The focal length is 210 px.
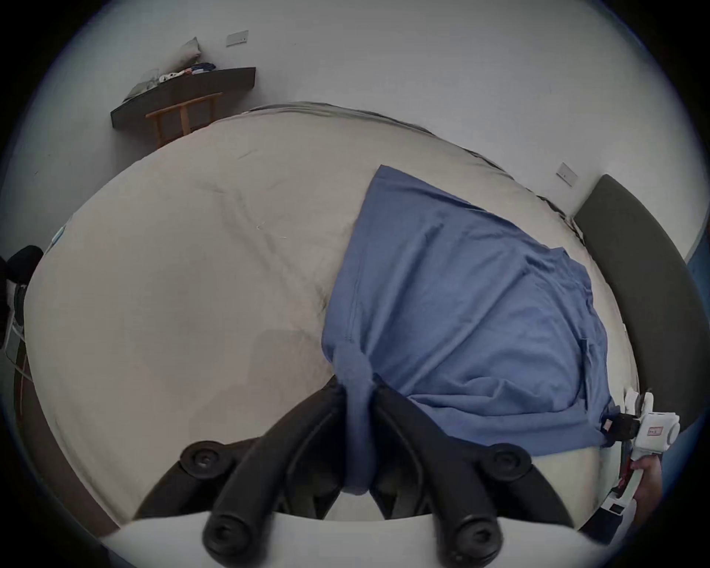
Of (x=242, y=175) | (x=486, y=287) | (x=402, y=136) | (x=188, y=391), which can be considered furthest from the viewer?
(x=402, y=136)

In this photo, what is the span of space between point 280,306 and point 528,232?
63.0cm

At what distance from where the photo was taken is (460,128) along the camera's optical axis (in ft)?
2.707

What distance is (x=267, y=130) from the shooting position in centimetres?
46.3

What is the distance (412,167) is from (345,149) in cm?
16.8

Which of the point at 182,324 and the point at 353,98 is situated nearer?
the point at 182,324

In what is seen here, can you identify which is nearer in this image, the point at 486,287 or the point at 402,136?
the point at 486,287

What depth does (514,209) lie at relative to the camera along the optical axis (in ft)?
1.703

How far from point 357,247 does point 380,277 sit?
0.046 m

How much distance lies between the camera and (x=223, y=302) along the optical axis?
16.7cm

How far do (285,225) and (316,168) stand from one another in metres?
0.177

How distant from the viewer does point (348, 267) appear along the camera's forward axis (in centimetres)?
21.3

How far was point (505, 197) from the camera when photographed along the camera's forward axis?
0.562m

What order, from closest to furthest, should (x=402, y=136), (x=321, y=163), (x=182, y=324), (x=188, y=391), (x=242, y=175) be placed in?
1. (x=188, y=391)
2. (x=182, y=324)
3. (x=242, y=175)
4. (x=321, y=163)
5. (x=402, y=136)

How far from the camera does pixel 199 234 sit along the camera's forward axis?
0.205m

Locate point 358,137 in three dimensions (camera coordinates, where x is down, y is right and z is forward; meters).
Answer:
(-0.440, 0.010, 0.528)

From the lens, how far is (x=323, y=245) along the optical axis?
0.232 meters

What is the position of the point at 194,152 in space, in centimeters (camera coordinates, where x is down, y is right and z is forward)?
(-31.9, -38.7, 33.9)

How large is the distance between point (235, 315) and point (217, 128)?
700mm

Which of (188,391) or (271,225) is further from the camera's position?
(271,225)

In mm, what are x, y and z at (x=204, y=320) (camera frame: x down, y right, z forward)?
(32, -133, 153)

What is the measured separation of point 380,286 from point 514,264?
0.232 meters

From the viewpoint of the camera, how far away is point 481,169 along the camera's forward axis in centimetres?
70.5
